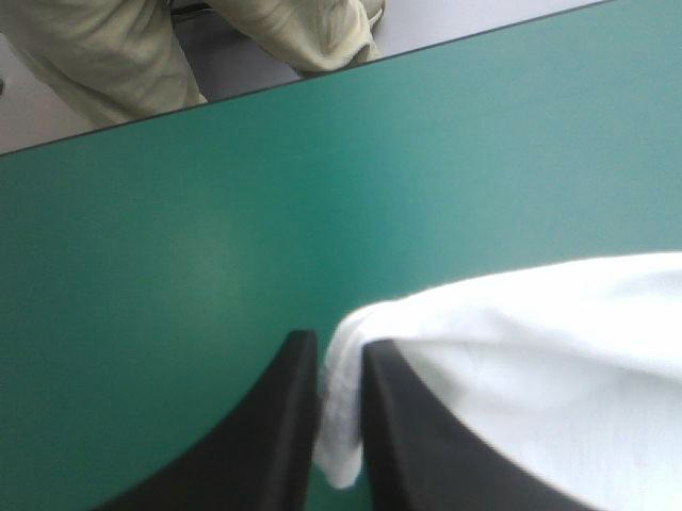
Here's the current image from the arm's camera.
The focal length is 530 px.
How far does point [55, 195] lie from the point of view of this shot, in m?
0.31 m.
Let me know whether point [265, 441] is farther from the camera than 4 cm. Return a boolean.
True
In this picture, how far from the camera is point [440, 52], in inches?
12 in.
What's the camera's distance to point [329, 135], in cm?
29 cm.
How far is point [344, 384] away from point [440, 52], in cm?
24 cm.
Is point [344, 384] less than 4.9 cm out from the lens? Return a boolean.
False
